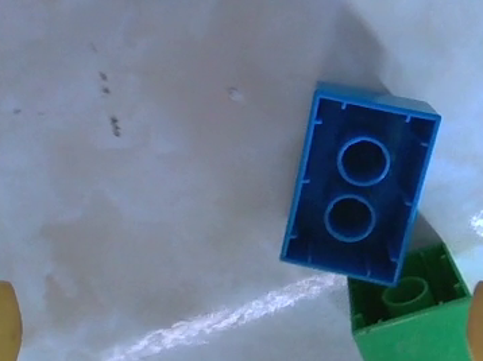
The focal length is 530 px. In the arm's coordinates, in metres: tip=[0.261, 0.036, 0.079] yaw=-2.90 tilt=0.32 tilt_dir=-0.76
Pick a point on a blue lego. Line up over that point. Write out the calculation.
Blue lego: pixel (368, 143)
Spot straight below the gripper: (284, 181)
Offset right in the image ~ 0.023 m
Offset up in the image ~ 0.017 m
Image right, in the arm's axes = (cos(yaw), sin(yaw)) = (cos(-2.90), sin(-2.90)) = (-0.971, -0.239)
Image up, in the arm's axes = (-sin(yaw), cos(yaw)) = (0.239, -0.971)
Move = offset right * image right + offset up * image up = 0.023 * (-0.971, -0.239) + 0.017 * (0.239, -0.971) = (-0.018, -0.022) m
Goal = tip + move = (0.261, 0.036) + (-0.018, -0.022) = (0.243, 0.014) m
Length of the move = sqrt((-0.018)**2 + (-0.022)**2) = 0.028 m
Already lined up (within 0.02 m)? 0.028 >= 0.02, so no
